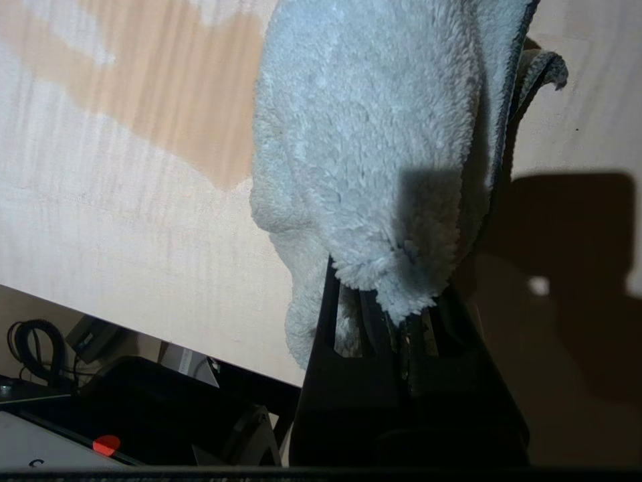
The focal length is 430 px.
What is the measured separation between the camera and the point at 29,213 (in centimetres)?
27.6

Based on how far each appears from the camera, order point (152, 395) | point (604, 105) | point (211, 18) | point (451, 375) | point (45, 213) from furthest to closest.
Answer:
point (152, 395), point (45, 213), point (211, 18), point (604, 105), point (451, 375)

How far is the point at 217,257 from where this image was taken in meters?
0.244

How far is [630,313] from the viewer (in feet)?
0.613

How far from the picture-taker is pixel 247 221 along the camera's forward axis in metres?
0.236

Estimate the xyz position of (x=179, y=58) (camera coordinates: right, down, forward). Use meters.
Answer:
(-0.074, -0.095, 0.231)

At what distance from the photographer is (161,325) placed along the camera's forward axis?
0.863 ft

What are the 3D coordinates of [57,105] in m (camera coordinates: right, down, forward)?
(-0.150, -0.078, 0.256)

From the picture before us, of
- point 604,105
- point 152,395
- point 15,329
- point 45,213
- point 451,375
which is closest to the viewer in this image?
point 451,375

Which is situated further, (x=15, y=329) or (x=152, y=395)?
(x=15, y=329)

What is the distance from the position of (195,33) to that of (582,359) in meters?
0.251

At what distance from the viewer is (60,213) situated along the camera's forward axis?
270 mm

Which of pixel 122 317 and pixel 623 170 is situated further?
pixel 122 317

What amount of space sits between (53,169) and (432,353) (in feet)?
0.858

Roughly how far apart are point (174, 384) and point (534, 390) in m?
0.348

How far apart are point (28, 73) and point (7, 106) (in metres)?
0.025

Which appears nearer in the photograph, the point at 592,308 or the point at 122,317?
the point at 592,308

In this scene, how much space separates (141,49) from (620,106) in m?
0.235

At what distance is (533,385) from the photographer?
20.7 centimetres

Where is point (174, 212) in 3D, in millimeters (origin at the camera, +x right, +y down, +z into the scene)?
(-82, -16, 247)

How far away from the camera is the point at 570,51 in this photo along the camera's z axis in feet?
0.573

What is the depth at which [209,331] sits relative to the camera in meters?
0.254

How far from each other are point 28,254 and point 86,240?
46 millimetres
